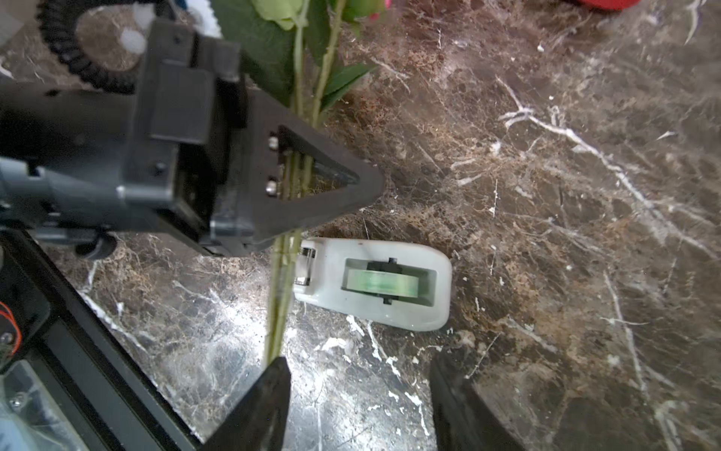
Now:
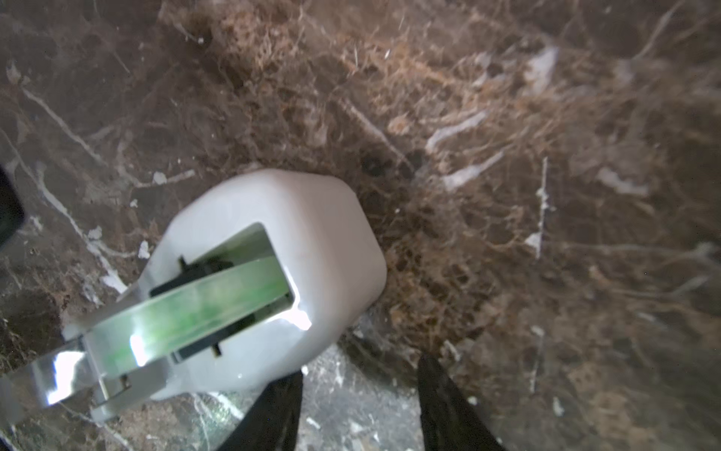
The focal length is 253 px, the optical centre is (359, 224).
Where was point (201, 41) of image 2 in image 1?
[347, 102]
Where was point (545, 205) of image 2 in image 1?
[496, 197]
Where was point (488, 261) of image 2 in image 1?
[473, 216]
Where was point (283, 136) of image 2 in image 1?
[384, 151]
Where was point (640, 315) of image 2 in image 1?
[530, 242]
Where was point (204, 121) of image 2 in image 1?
[341, 136]
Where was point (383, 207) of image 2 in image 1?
[429, 188]
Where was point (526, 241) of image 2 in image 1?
[489, 210]
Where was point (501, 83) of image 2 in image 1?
[481, 150]
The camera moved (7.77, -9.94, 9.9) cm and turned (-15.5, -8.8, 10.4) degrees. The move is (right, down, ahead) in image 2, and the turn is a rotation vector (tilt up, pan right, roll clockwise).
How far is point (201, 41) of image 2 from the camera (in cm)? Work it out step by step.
In image 1: (347, 102)
Lens distortion: small, but non-square pixels can throw off triangulation
Depth by eye ≈ 12.8 cm
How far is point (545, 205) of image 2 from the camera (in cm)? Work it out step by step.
In image 1: (496, 197)
Lens distortion: small
Without the rotation = (496, 197) rotated by (15.5, 8.8, -10.4) degrees = (551, 82)
Parallax in y = 82 - 205 = -123 px
Pixels from centre = 82 - 224 = -142 px
Depth = (focal length × move down - pixels from centre × move ahead) / parallax = (253 × (-9.94) - (-142) × 9.9) / (-123) = (-2514.82 - (-1405.8)) / (-123) = -1109.02 / (-123) = 9.0 cm
